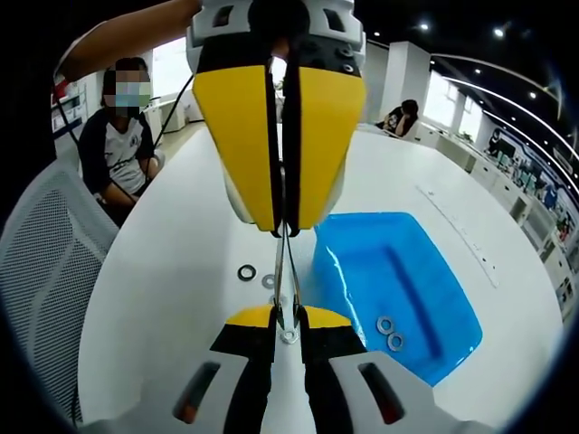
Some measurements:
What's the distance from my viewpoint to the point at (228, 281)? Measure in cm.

17.1cm.

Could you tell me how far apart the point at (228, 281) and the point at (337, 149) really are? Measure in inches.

6.5in.

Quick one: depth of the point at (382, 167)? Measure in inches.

16.7in.

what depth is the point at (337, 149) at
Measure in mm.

47mm.

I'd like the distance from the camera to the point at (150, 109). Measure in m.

2.094m.

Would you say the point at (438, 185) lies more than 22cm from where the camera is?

Yep.

